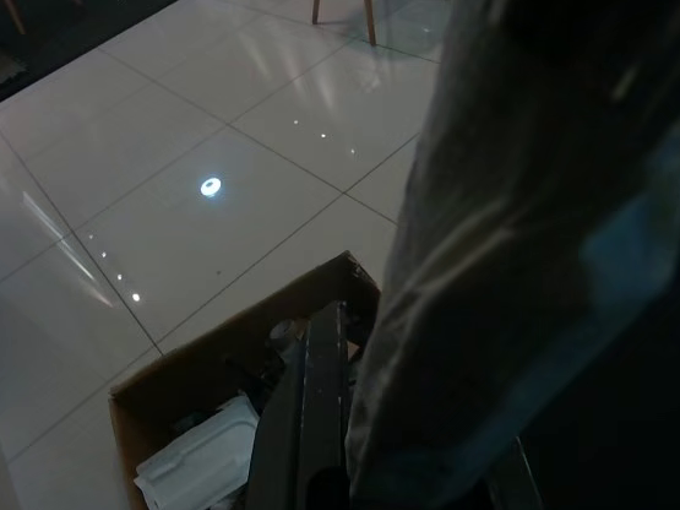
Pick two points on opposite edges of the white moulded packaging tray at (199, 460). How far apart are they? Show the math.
Actual span: about 10.8 cm
Edge pixels: (182, 436), (224, 496)
Span in pixels = sqrt((224 - 182)^2 + (496 - 436)^2) = 73 px
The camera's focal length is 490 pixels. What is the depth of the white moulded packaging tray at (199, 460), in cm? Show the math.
Depth = focal length * actual span / span in pixels = 490 * 10.8 / 73 = 72.5 cm
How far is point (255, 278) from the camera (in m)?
1.059
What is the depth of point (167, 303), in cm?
108.3
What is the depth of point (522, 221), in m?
0.056
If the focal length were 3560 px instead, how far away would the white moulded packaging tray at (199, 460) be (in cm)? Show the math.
Depth = focal length * actual span / span in pixels = 3560 * 10.8 / 73 = 526.7 cm
